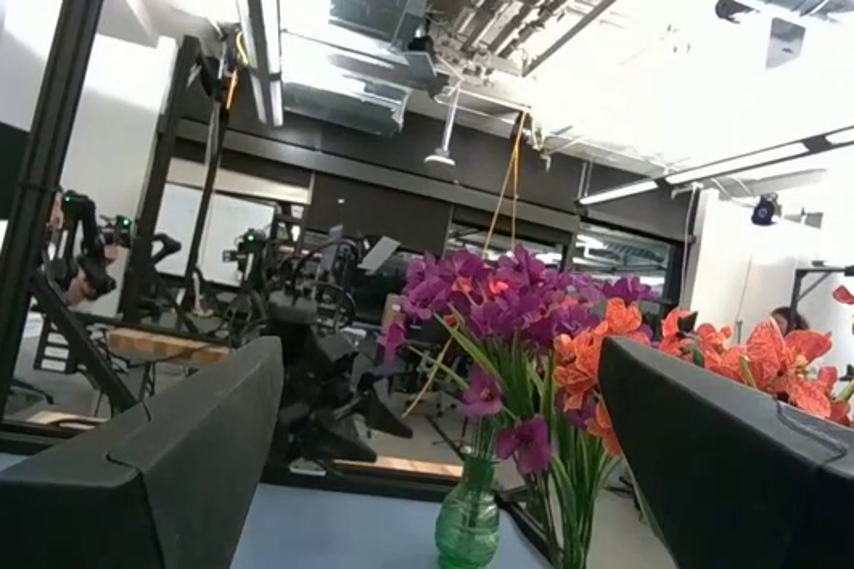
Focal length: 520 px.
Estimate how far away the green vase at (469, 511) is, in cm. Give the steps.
Actual size ~ 6.6 cm
Opposite edges: (441, 511), (499, 511)
Size in the image = 499 - 441 = 58 px
Depth = focal length * actual size / size in the image = 520 * 6.6 / 58 = 59.2 cm
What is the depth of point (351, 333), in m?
0.620
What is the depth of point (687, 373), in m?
0.086
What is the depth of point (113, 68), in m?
3.489
